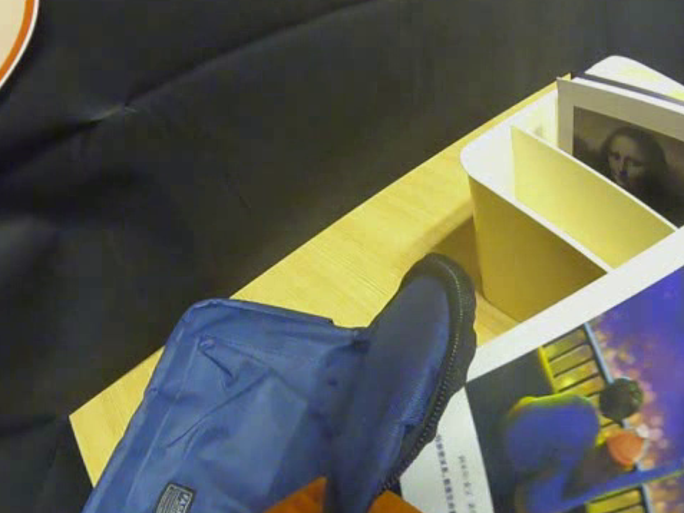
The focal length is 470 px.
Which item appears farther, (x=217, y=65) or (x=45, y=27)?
(x=217, y=65)

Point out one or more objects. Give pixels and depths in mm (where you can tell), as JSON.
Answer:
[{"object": "cream bookshelf", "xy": [547, 202], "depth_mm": 443}, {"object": "blue picture cover", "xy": [647, 417]}, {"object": "blue schoolbag", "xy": [231, 432], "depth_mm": 339}, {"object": "wooden table", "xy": [360, 260], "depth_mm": 582}]

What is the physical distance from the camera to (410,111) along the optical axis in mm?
576

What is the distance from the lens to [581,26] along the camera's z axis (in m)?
0.693

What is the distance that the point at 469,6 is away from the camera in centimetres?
51.2

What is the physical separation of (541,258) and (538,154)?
0.123 metres

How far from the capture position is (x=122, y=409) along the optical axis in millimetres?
470

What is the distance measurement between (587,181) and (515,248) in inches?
4.03

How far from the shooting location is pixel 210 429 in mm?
342

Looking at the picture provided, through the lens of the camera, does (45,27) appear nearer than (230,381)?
Yes

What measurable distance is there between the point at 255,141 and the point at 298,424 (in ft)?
0.993

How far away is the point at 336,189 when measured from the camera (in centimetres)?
58.2

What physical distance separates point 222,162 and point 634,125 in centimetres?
38.7

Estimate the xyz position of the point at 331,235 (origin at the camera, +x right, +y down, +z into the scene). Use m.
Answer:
(-0.013, -0.032, 0.618)

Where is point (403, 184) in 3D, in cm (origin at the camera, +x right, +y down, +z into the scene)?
(9.0, -12.0, 65.7)

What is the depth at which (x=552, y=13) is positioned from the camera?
2.052 feet

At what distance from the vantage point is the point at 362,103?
1.662 feet

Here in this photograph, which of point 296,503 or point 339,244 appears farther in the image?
point 339,244
